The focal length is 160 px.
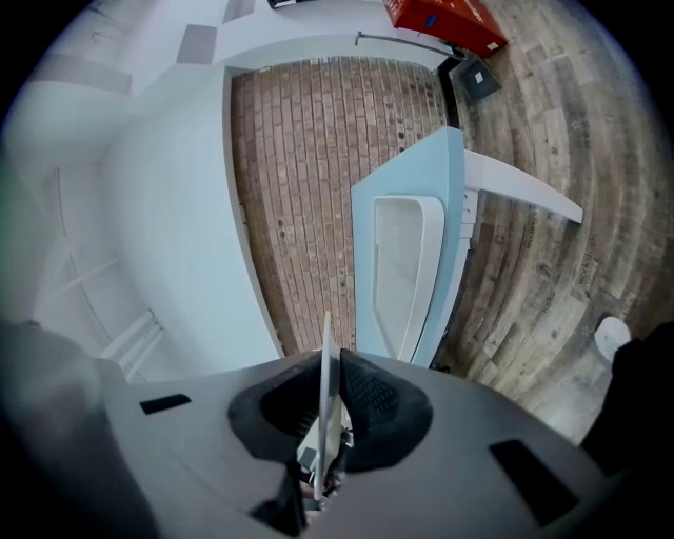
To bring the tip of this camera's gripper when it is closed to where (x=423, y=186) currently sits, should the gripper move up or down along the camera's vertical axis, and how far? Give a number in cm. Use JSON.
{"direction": "up", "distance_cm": 16.9}

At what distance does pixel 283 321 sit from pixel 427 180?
1.299m

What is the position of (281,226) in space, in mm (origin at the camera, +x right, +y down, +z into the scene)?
(-340, -283, 939)

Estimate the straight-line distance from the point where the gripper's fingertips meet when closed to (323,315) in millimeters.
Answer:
1141

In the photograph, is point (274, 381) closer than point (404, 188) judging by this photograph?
Yes

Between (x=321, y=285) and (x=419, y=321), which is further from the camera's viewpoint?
(x=321, y=285)

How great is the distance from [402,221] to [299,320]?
117.3cm

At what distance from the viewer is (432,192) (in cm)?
17.0

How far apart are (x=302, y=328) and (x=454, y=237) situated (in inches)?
50.66

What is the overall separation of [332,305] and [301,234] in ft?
1.849

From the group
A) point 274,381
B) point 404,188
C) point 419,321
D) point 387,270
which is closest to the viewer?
point 274,381

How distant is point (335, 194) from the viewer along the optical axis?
870mm

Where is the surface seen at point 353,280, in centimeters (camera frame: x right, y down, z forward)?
(11.5, 5.6, 109.2)

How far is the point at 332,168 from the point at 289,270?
689 millimetres

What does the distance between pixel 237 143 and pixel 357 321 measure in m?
1.413

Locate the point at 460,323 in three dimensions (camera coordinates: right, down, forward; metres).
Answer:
(0.925, 0.383, 0.983)

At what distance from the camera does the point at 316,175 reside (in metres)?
0.825

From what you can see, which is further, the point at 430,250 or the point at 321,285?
the point at 321,285

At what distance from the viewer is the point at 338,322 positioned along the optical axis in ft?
4.070

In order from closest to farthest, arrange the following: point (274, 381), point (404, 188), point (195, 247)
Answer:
point (274, 381), point (404, 188), point (195, 247)

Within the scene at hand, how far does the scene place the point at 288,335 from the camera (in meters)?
1.293

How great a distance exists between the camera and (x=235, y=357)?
4.086 ft

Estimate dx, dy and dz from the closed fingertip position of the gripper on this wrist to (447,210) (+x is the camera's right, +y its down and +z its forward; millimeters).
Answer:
(131, -124, 46)

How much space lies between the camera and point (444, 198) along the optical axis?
0.494 ft

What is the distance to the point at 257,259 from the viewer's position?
101.7cm

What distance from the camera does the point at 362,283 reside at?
30.20 inches

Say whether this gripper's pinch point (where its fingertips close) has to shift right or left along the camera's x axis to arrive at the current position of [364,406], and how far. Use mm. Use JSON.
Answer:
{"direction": "right", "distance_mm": 24}
